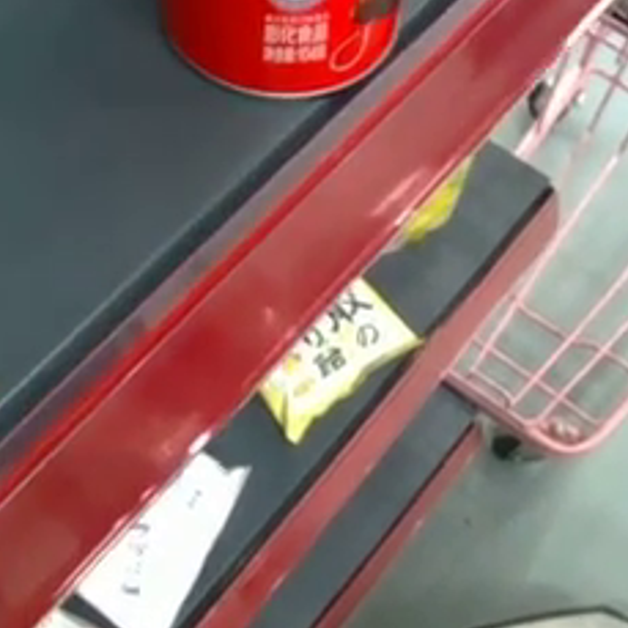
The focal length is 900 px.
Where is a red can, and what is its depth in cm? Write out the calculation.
Pixel: (281, 4)
Opposite edges: (165, 17), (396, 17)
Apparent size = 396 − 165 = 231 px
Real size ≈ 5.9 cm
Distance = focal length × real size / apparent size = 900 × 5.9 / 231 = 23.0 cm
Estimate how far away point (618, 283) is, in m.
1.24
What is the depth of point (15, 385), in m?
0.20
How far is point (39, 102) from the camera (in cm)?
22.8
